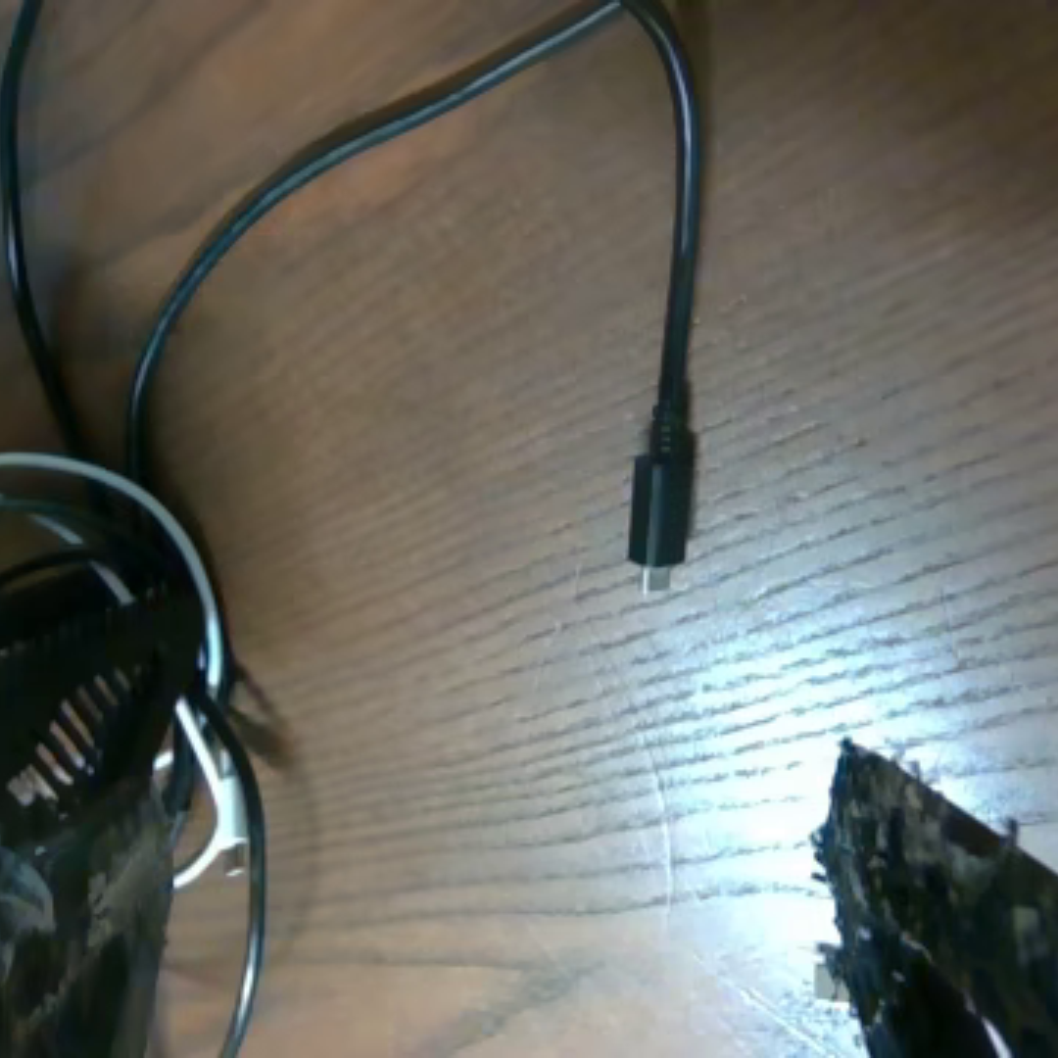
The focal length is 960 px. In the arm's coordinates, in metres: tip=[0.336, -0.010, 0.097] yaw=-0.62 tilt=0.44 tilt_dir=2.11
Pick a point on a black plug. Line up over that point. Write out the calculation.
Black plug: at (662, 468)
Going straight down, the gripper lands at: (691, 569)
Gap right in the picture ≈ -0.006 m
Gap up in the picture ≈ 0.022 m
Picture right, in the arm's axes = (cos(yaw), sin(yaw)) = (cos(-0.62), sin(-0.62)) = (0.814, -0.581)
Picture up, in the arm's axes = (-sin(yaw), cos(yaw)) = (0.581, 0.814)
Move = gap right * picture right + gap up * picture up = -0.006 * (0.814, -0.581) + 0.022 * (0.581, 0.814) = (0.008, 0.021) m
Target = tip + move = (0.336, -0.010) + (0.008, 0.021) = (0.344, 0.011) m
Distance to move = sqrt(0.008^2 + 0.021^2) = 0.022 m
Lined up already (within 0.02 m)? 0.022 >= 0.02, so no
